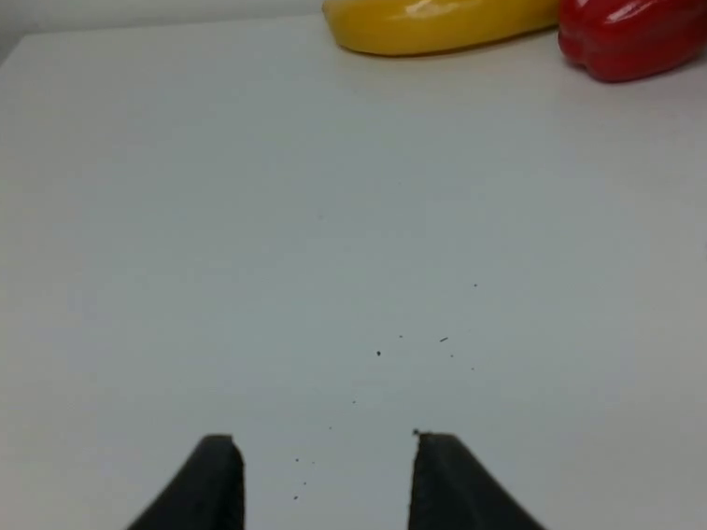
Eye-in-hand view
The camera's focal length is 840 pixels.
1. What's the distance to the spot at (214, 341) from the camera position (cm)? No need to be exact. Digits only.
33
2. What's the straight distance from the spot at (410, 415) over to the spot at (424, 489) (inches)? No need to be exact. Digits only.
8
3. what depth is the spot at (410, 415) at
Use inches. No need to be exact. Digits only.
12
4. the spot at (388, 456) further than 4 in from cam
Yes
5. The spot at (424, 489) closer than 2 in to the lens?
No
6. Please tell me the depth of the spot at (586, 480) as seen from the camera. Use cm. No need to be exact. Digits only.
27
